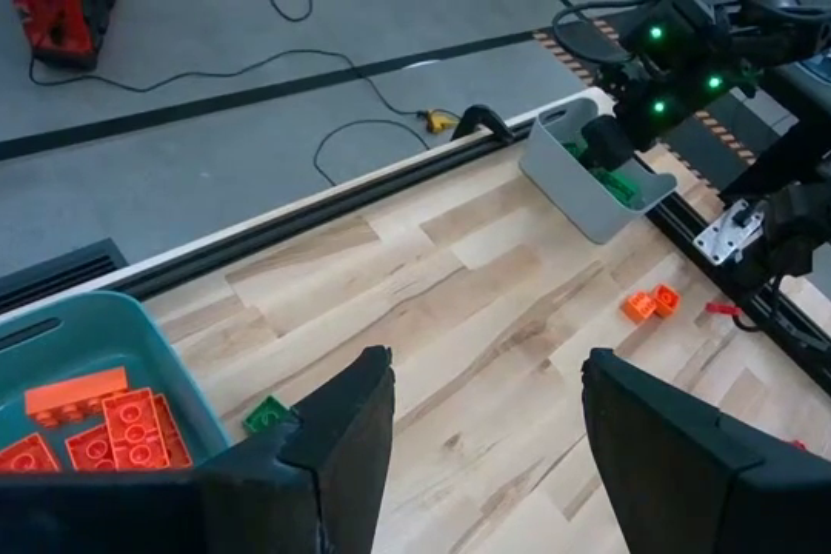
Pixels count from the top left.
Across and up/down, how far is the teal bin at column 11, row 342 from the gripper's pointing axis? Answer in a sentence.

To line the gripper up with the teal bin at column 11, row 342 in its own frame, it should move 32.6 cm left and 10.9 cm down.

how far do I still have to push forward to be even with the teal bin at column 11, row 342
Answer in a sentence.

Along where the gripper points, the separation between its tips and the teal bin at column 11, row 342 is 22.4 cm.

